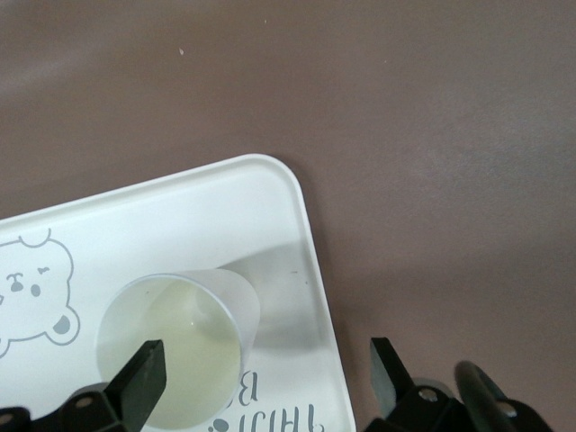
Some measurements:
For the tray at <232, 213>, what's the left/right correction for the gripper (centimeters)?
left 2.9cm
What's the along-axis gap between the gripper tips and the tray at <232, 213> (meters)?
0.090m
